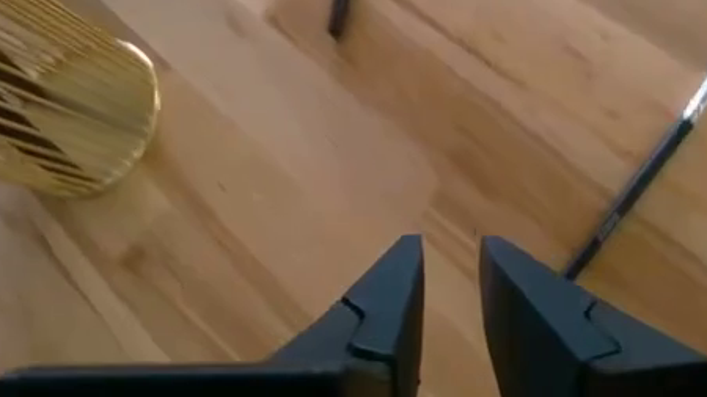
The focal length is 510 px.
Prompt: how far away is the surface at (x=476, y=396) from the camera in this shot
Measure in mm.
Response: The camera is separated from the surface at (x=476, y=396) by 183 mm.

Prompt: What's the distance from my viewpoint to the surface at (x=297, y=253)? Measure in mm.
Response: The surface at (x=297, y=253) has a depth from the camera of 213 mm.

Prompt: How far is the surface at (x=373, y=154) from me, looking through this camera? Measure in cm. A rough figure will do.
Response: The range from the camera to the surface at (x=373, y=154) is 21 cm.

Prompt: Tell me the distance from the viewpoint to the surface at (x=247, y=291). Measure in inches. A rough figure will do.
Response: The surface at (x=247, y=291) lies at roughly 9 in from the camera.

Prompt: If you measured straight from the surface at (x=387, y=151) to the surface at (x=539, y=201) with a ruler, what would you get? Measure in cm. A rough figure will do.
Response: Between the surface at (x=387, y=151) and the surface at (x=539, y=201), the distance is 6 cm.

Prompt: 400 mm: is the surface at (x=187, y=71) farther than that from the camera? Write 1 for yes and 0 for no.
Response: 0

